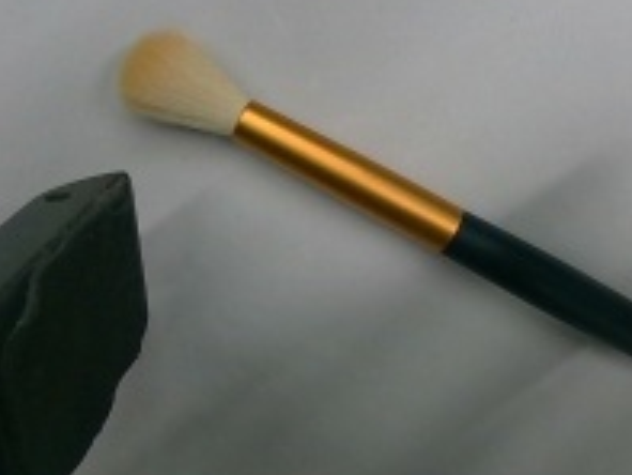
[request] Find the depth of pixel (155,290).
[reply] 111 mm
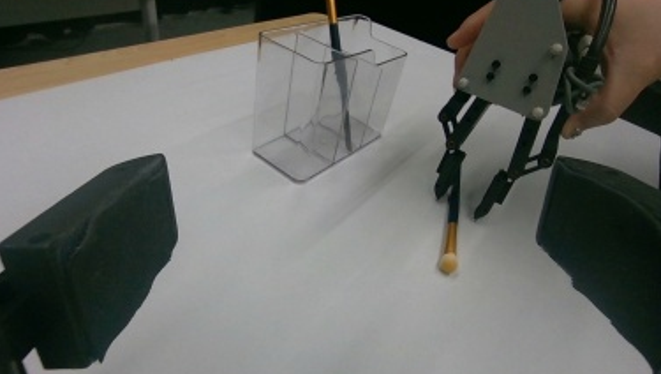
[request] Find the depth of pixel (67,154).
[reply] 291 mm
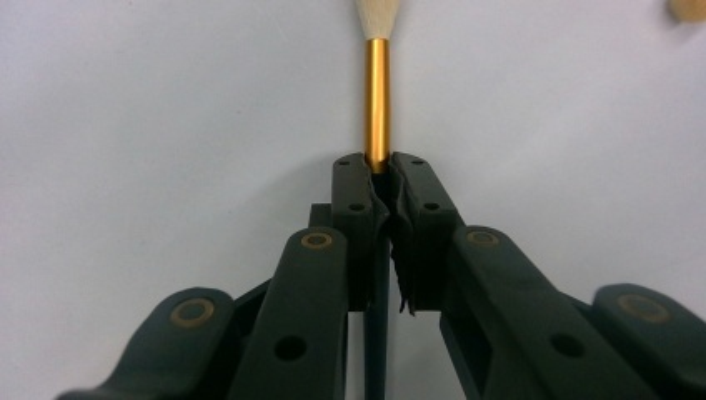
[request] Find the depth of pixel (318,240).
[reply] 75 mm
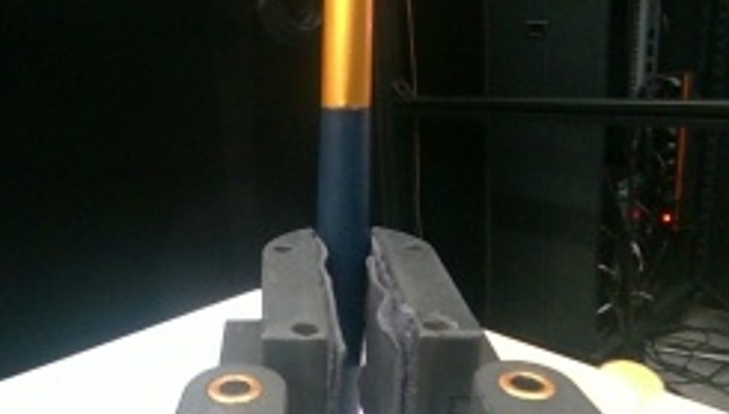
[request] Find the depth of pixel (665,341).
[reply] 1896 mm
